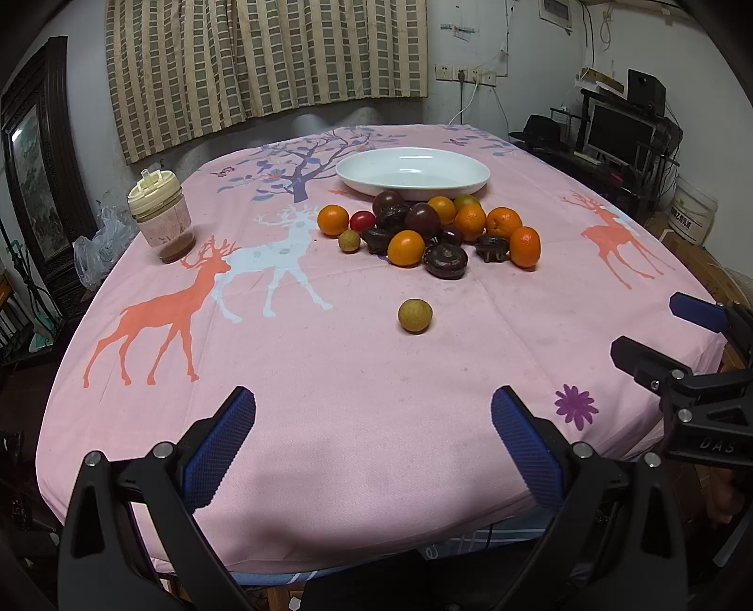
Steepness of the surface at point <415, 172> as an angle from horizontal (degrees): 3
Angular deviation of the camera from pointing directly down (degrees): 47
